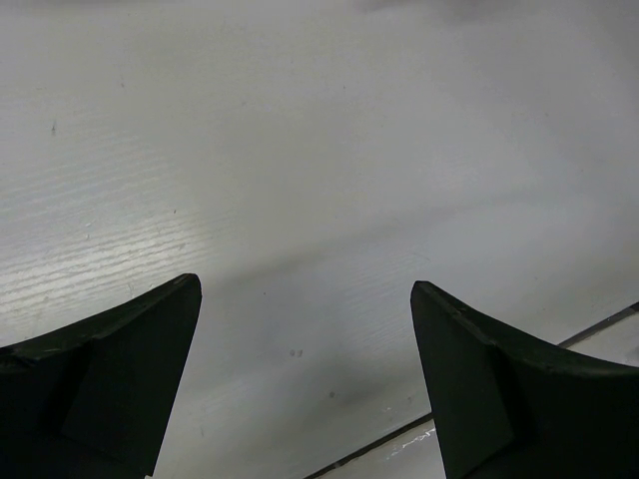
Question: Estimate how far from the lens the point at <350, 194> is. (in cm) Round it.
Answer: 29 cm

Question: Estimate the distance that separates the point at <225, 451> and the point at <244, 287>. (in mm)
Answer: 106 mm

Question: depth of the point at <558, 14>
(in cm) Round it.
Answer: 37 cm

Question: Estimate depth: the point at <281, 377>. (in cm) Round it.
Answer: 27 cm

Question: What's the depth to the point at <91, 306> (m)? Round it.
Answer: 0.24 m

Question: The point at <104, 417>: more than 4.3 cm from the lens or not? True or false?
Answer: true

